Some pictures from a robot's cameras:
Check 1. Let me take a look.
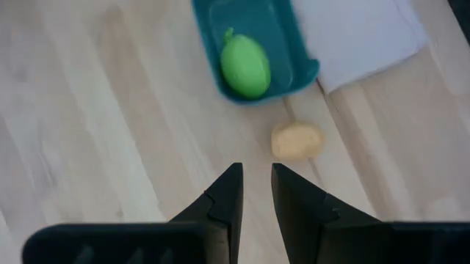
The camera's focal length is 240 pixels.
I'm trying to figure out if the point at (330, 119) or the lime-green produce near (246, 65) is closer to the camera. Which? The lime-green produce near (246, 65)
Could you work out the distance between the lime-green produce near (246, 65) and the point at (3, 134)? 324 mm
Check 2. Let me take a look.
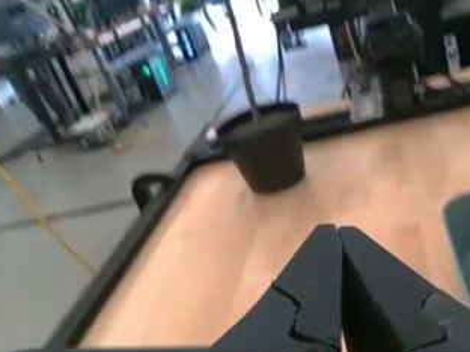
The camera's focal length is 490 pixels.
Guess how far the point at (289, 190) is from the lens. 664 mm
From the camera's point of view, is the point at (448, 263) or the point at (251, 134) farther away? The point at (251, 134)
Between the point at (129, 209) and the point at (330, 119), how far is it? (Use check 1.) 274 mm
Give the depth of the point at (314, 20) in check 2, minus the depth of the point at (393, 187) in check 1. 296 mm
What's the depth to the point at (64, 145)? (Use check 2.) 5128 mm
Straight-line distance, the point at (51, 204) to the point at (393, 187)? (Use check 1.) 426 mm
